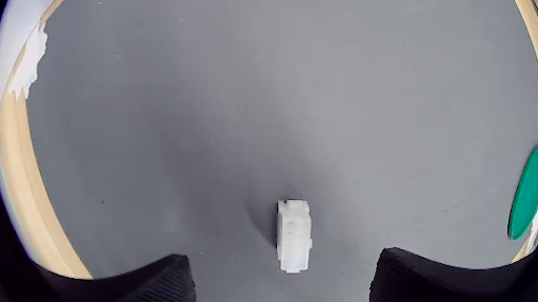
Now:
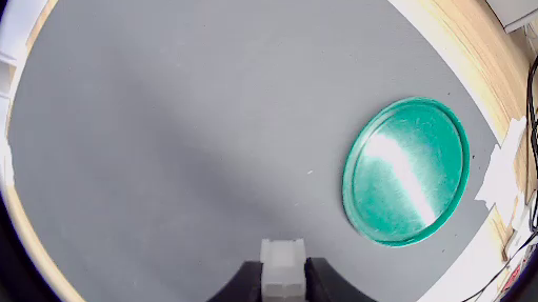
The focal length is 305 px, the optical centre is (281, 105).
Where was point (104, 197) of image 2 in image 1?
[360, 178]
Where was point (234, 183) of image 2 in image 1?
[488, 178]
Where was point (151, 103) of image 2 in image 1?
[457, 83]
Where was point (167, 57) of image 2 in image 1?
[471, 47]
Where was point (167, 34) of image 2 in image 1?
[469, 26]
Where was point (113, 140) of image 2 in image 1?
[408, 105]
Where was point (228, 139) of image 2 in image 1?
[495, 140]
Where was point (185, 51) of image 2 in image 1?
[482, 51]
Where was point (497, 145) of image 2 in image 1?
out of view
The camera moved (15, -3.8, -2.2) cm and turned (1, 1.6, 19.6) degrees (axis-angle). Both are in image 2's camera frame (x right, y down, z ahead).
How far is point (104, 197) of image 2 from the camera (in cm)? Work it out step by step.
Match in image 1: (360, 178)
Lens distortion: too large to triangulate
Depth by eye ~ 14.3 cm
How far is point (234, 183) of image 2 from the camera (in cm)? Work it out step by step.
Match in image 1: (488, 178)
Lens distortion: too large to triangulate
Depth by eye ~ 14.7 cm
